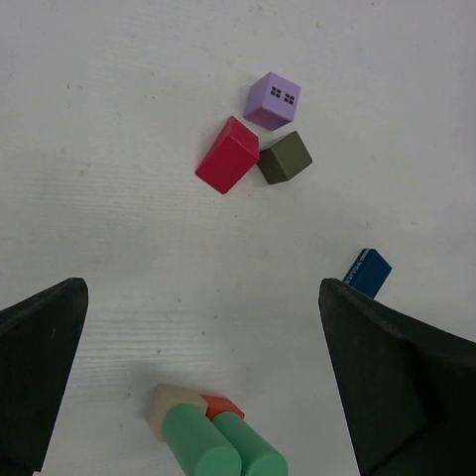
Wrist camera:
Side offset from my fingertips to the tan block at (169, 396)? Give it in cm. Left: 2.7 centimetres.
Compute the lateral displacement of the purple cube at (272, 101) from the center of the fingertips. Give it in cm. Right: 4.8 centimetres.
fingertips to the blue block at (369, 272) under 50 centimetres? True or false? True.
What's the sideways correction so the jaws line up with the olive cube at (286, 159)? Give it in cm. Right: 5.9 centimetres.
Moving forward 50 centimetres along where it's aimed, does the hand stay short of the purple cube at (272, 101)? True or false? False.
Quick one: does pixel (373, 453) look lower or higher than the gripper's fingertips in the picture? Lower.
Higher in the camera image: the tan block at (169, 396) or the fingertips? The fingertips.
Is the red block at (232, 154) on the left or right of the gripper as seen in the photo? Right.
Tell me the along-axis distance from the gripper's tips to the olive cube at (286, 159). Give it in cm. 16.1 centimetres.
